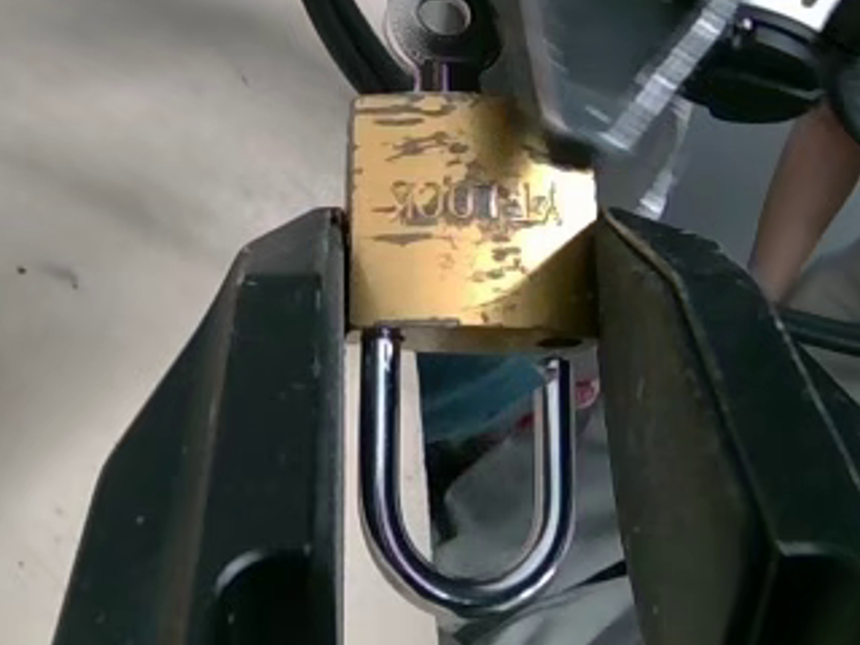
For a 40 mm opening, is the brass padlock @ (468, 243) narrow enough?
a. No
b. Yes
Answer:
b
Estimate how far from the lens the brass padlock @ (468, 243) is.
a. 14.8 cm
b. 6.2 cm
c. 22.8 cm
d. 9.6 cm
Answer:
d
